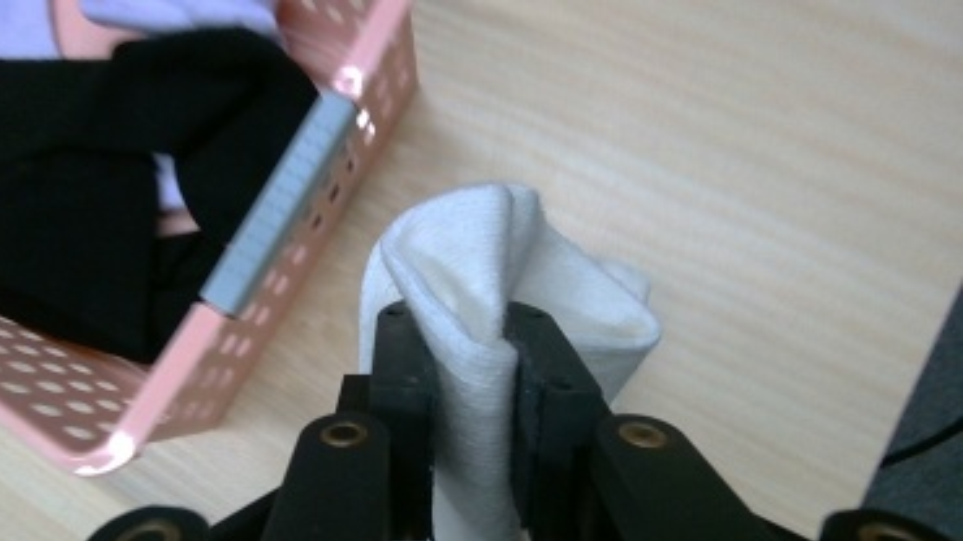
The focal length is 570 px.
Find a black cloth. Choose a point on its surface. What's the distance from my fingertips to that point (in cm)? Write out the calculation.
Where the fingertips would meet: pixel (455, 344), depth ≈ 11.2 cm
Black cloth: pixel (199, 97), depth ≈ 25.6 cm
Ahead = object depth - fingertip depth = 25.6 - 11.2 = 14.4 cm
Right of the fingertips ≈ -10.5 cm
Down from the fingertips ≈ -10.4 cm
Total distance = √(ahead² + right² + down²) = √(14.4² + (-10.5)² + (-10.4)²) = 20.6 cm
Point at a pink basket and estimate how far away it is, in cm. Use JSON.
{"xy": [87, 404], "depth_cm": 21.1}
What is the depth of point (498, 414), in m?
0.092
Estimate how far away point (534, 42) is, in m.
0.263
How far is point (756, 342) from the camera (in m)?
0.230
